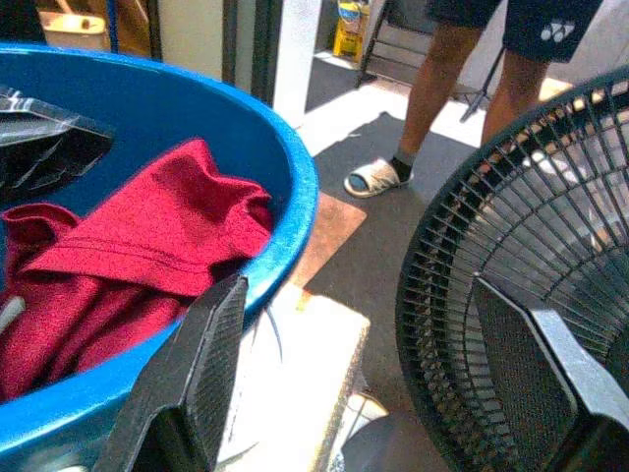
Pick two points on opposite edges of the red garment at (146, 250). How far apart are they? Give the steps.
True size ≈ 13.1 cm
Opposite edges: (25, 298), (266, 204)
Size in pixels = √((266 − 25)² + (298 − 204)²) = 259 px
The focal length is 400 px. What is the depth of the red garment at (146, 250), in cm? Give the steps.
Distance from the camera = focal length × true size / size in pixels = 400 × 13.1 / 259 = 20.2 cm
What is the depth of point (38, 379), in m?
0.175
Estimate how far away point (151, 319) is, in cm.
20.1
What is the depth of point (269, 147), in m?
0.252
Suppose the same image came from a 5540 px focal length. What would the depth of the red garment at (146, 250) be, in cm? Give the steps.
Distance from the camera = focal length × true size / size in pixels = 5540 × 13.1 / 259 = 280.2 cm
